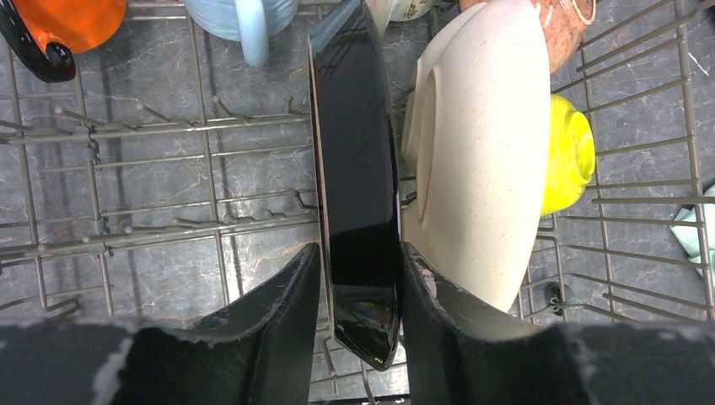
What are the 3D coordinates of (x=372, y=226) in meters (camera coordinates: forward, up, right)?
(0.137, -0.009, 0.003)

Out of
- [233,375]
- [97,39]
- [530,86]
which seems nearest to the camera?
[233,375]

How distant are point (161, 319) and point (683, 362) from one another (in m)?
0.378

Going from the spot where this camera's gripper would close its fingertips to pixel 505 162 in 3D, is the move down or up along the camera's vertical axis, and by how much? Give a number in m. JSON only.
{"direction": "up", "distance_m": 0.034}

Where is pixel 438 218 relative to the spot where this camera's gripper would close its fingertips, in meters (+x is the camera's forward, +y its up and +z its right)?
(0.010, 0.012, 0.035)

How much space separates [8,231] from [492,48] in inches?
15.42

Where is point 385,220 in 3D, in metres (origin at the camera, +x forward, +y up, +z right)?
(0.136, -0.006, 0.008)

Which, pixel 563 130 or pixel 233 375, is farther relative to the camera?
pixel 563 130

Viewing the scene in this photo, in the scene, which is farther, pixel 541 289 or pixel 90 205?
pixel 541 289

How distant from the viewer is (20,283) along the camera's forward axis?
12.08 inches

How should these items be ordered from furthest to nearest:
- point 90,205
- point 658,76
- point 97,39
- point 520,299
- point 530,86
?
1. point 658,76
2. point 520,299
3. point 90,205
4. point 97,39
5. point 530,86

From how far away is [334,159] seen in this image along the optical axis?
143 millimetres

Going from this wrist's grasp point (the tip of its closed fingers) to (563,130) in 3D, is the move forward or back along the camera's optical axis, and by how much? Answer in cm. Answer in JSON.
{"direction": "forward", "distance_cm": 12.4}

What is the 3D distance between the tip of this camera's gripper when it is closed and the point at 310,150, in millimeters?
221

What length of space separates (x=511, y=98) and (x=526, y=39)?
0.088ft

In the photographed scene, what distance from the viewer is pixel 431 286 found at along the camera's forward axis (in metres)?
0.095

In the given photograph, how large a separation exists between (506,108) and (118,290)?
0.350m

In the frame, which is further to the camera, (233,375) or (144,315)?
(144,315)

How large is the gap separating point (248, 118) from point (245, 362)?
1.045 ft

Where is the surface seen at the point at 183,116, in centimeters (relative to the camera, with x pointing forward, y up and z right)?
(33.0, 8.0, -16.4)

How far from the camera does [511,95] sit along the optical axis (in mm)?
136

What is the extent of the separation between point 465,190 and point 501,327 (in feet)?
0.278

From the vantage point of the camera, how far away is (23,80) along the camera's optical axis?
0.303 m

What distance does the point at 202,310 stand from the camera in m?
0.337

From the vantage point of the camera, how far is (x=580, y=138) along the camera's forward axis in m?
0.293

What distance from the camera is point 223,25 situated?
0.271 m

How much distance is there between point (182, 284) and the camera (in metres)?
0.333
